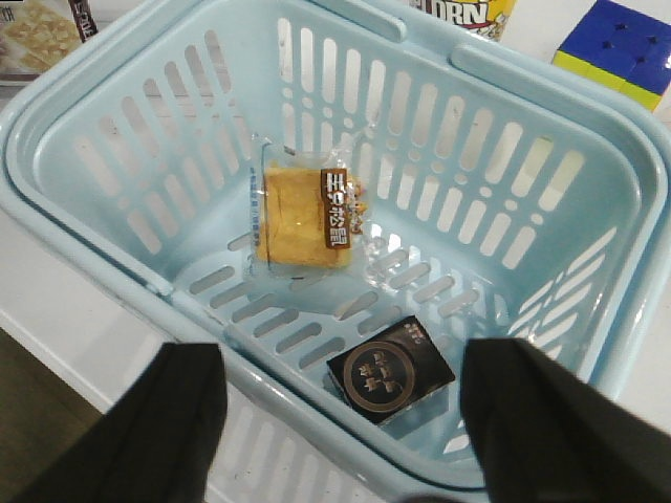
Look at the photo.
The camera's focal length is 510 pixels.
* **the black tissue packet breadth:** 5.1 cm
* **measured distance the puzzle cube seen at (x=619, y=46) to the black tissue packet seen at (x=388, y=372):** 32.9 cm
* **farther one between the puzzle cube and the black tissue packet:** the puzzle cube
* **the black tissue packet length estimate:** 7.2 cm
